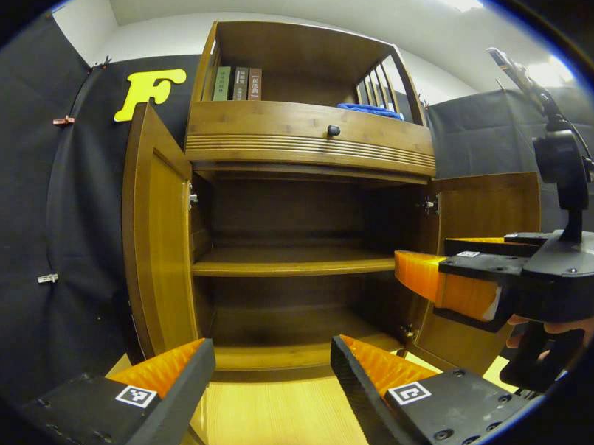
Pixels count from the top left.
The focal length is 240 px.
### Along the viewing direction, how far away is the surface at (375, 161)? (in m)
0.446 metres

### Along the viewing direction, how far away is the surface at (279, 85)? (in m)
0.765 metres

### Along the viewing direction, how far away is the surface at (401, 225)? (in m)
0.609 metres

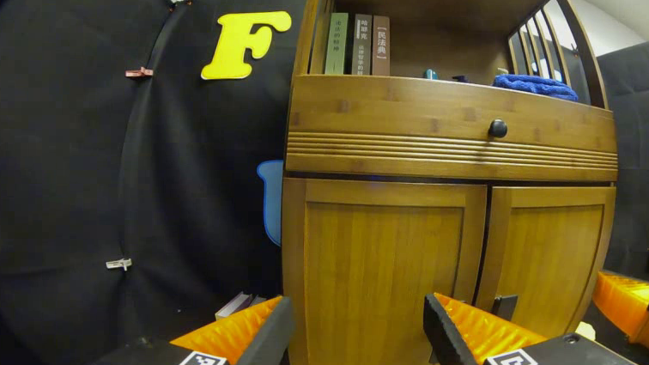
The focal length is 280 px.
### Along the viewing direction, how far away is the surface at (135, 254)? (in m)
0.755 metres

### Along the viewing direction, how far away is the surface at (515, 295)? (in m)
0.292 metres

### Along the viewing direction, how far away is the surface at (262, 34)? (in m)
0.774 metres

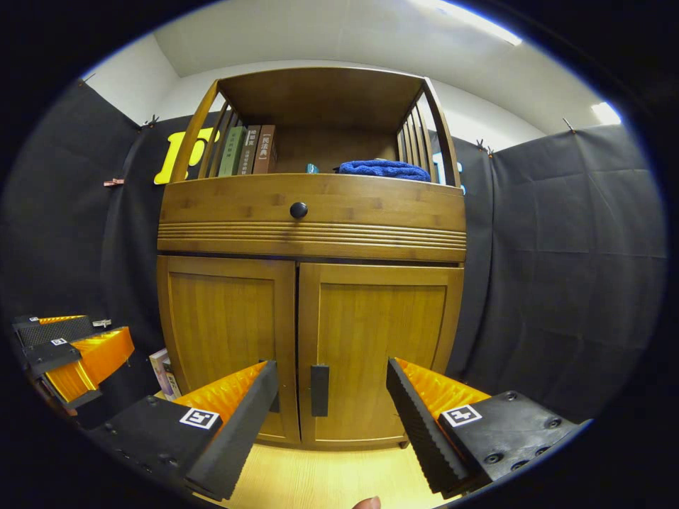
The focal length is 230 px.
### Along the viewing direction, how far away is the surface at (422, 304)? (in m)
0.344 metres

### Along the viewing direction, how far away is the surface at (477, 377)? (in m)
0.896 metres

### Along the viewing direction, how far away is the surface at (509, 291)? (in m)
0.871 metres

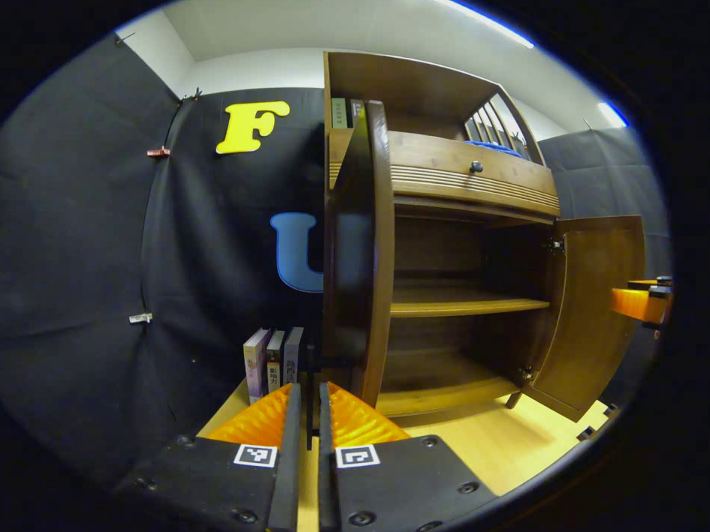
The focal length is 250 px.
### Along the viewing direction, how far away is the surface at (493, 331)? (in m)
0.712 metres

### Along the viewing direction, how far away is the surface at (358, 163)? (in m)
0.145 metres

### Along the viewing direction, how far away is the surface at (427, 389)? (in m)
0.568 metres

